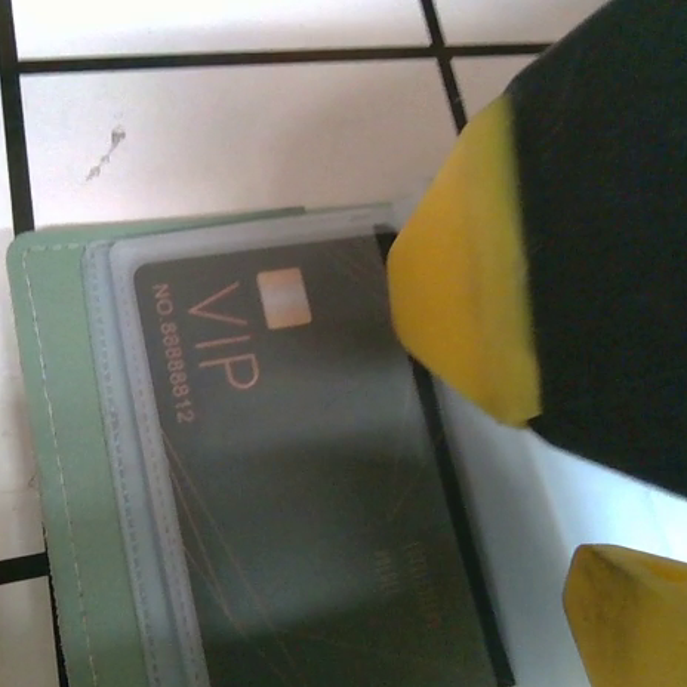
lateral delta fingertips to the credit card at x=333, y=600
Around 0.9 cm to the right.

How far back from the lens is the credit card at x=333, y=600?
I'd say 9.9 cm.

